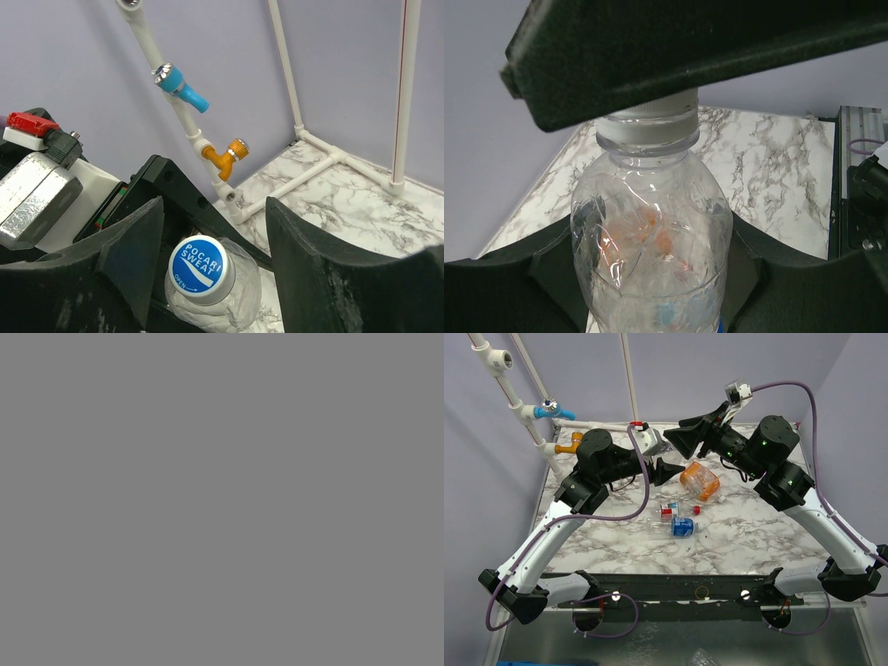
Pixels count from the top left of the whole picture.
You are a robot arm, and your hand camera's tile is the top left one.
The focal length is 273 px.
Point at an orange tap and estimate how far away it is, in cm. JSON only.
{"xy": [227, 156], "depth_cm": 51.7}
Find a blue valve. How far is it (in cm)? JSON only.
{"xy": [181, 87], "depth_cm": 40.4}
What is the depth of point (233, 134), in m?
0.842
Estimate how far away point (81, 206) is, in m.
0.167
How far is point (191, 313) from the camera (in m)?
0.160
